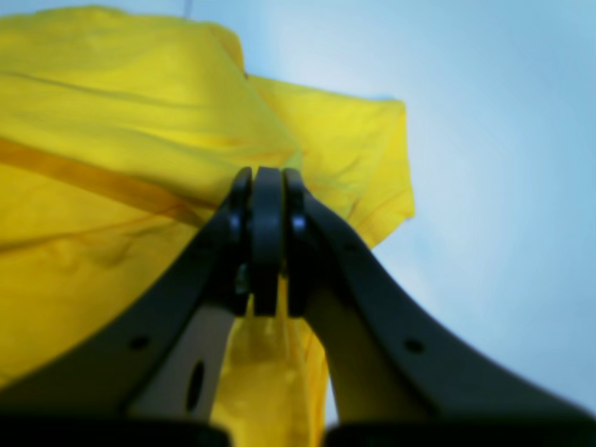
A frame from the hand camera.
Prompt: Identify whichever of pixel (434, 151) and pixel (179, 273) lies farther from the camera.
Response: Pixel (434, 151).

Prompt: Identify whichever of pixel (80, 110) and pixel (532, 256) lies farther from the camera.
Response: Pixel (532, 256).

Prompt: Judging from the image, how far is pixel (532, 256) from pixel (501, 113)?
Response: Approximately 8.6 centimetres.

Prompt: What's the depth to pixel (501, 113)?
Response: Approximately 20.9 centimetres.

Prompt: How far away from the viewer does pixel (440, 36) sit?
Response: Approximately 20.8 centimetres.

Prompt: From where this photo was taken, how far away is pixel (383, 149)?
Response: Approximately 19.9 centimetres.

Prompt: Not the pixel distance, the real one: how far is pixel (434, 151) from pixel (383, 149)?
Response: Approximately 3.3 centimetres.

